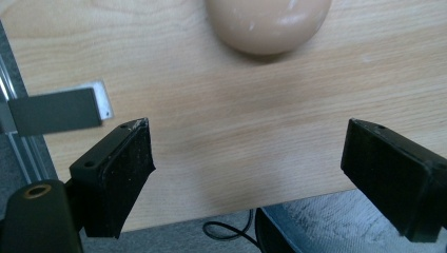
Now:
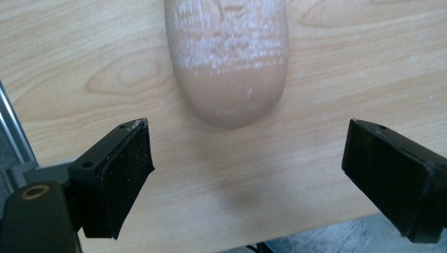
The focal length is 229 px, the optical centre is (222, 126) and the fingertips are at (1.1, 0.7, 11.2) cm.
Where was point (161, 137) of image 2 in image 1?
[176, 69]
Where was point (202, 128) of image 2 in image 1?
[225, 61]
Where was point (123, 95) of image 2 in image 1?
[135, 14]
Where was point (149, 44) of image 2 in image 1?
out of view
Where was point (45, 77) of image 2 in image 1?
out of view
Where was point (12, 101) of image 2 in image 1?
[0, 12]
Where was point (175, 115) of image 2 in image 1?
[194, 43]
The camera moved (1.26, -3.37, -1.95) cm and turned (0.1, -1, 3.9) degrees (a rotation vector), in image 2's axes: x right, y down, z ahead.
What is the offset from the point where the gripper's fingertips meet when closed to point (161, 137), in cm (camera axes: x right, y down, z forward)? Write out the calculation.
Match in image 1: (176, 69)
Lens distortion: small
With the camera's turn undone = (176, 69) rotated by (-0.1, 1, -3.9) degrees = (176, 73)
Disparity in y = 73 - 137 = -64 px
Pixels from centre = 73 - 126 = -53 px
Depth = (focal length · move down - pixels from centre · move ahead) / disparity = (229 · (-3.37) - (-53) · (-1.95)) / (-64) = (-771.73 - 103.35) / (-64) = -875.08 / (-64) = 13.7 cm
Right of the camera = (x - centre x) · depth / focal length = (161 - 222) · 13.7 / 229 = -3.6 cm
Down from the camera = (y - centre y) · depth / focal length = (137 - 126) · 13.7 / 229 = 0.7 cm
From the fingertips = (right, down, depth) - fingertips = (-3.6, 0.7, 13.7) - (1.1, 0.7, 11.2) = (-4.7, 0.0, 2.5) cm
Between the fingers? no
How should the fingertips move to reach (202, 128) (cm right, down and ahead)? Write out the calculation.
Match in image 1: (225, 61)
Lens distortion: small
With the camera's turn undone = (225, 61) rotated by (-0.1, 1, -3.9) degrees = (225, 61)
Disparity in y = 61 - 128 = -67 px
Pixels from centre = 61 - 126 = -65 px
Depth = (focal length · move down - pixels from centre · move ahead) / disparity = (229 · (-3.37) - (-65) · (-1.95)) / (-67) = (-771.73 - 126.75) / (-67) = -898.48 / (-67) = 13.4 cm
Right of the camera = (x - centre x) · depth / focal length = (202 - 222) · 13.4 / 229 = -1.2 cm
Down from the camera = (y - centre y) · depth / focal length = (128 - 126) · 13.4 / 229 = 0.1 cm
From the fingertips = (right, down, depth) - fingertips = (-1.2, 0.1, 13.4) - (1.1, 0.7, 11.2) = (-2.3, -0.6, 2.2) cm
Between the fingers? no
